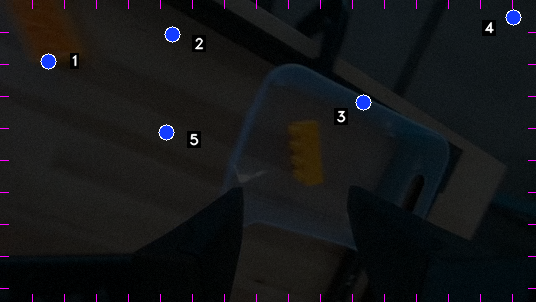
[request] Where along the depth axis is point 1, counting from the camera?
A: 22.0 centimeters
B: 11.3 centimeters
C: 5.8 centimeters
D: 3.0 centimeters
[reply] A
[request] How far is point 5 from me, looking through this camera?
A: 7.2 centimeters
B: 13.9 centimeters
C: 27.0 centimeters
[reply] C
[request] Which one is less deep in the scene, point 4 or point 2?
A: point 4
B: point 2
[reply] B
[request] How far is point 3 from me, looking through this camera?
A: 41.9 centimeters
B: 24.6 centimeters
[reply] B
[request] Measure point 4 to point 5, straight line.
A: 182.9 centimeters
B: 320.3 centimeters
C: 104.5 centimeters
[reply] A
